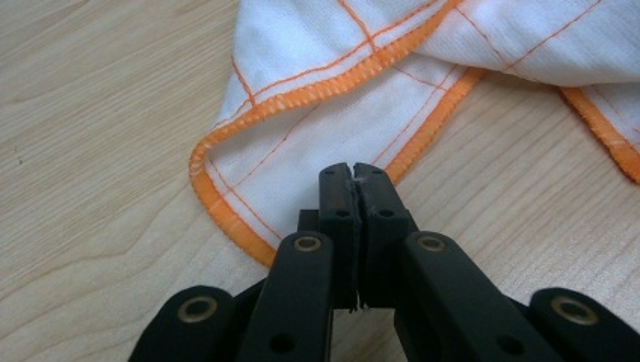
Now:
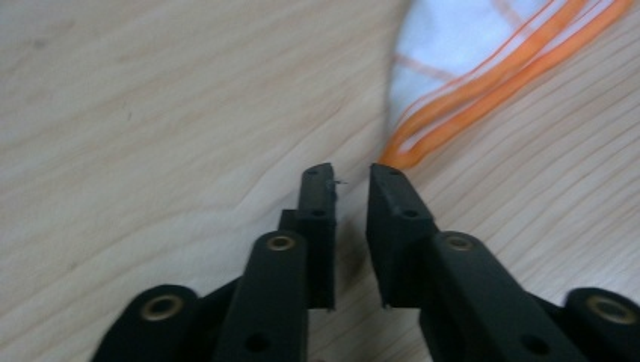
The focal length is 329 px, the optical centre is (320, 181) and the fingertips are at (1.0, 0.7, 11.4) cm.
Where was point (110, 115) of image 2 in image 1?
[0, 162]
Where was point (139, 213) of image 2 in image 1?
[24, 269]
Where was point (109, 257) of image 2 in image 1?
out of view
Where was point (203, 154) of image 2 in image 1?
[95, 198]
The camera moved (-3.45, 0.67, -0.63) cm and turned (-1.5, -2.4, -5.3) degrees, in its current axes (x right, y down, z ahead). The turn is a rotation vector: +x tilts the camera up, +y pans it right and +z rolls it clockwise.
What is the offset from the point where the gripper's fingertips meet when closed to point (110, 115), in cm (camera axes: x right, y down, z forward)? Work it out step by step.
Match in image 1: (0, 162)
Lens distortion: small
Without the rotation = (0, 162) rotated by (1.5, 2.4, 5.3) degrees = (28, 126)
Parallax in x = 28 - 110 = -82 px
Pixels from centre = 28 - 320 = -292 px
Depth = (focal length · move right - pixels from centre · move ahead) / parallax = (329 · (-3.45) - (-292) · (-0.63)) / (-82) = (-1135.05 - 183.96) / (-82) = -1319.01 / (-82) = 16.1 cm
Right of the camera = (x - centre x) · depth / focal length = (110 - 320) · 16.1 / 329 = -10.3 cm
Down from the camera = (y - centre y) · depth / focal length = (115 - 181) · 16.1 / 329 = -3.2 cm
Offset = (right, down, depth) - fingertips = (-10.3, -3.2, 16.1) - (1.0, 0.7, 11.4) = (-11.3, -3.9, 4.7) cm
Between the fingers? no
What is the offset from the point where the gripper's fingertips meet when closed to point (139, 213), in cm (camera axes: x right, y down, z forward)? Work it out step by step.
Match in image 1: (24, 269)
Lens distortion: small
Without the rotation = (24, 269) rotated by (1.5, 2.4, 5.3) degrees = (43, 231)
Parallax in x = 43 - 139 = -96 px
Pixels from centre = 43 - 320 = -277 px
Depth = (focal length · move right - pixels from centre · move ahead) / parallax = (329 · (-3.45) - (-277) · (-0.63)) / (-96) = (-1135.05 - 174.51) / (-96) = -1309.56 / (-96) = 13.6 cm
Right of the camera = (x - centre x) · depth / focal length = (139 - 320) · 13.6 / 329 = -7.5 cm
Down from the camera = (y - centre y) · depth / focal length = (213 - 181) · 13.6 / 329 = 1.3 cm
Offset = (right, down, depth) - fingertips = (-7.5, 1.3, 13.6) - (1.0, 0.7, 11.4) = (-8.5, 0.6, 2.2) cm
Between the fingers? no
